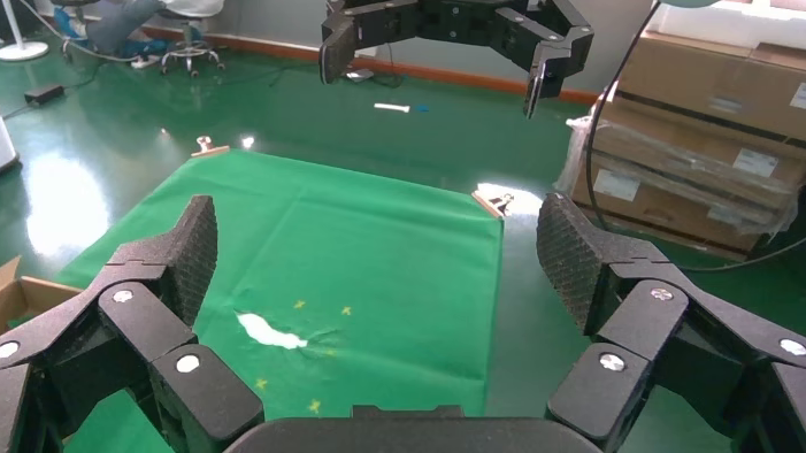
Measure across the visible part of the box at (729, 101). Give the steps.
Real span ≈ 28.3 cm
Edges: (722, 136), (740, 48)
Span in the image = √((740 − 722)² + (136 − 48)²) = 90 px
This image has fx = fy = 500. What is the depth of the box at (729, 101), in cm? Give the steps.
Distance from the camera = focal length × real span / span in the image = 500 × 28.3 / 90 = 157.2 cm
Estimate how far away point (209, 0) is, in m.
2.780
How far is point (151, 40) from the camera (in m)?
3.539
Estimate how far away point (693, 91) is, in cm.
162.5
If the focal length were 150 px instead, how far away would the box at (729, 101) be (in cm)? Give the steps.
Distance from the camera = focal length × real span / span in the image = 150 × 28.3 / 90 = 47.2 cm
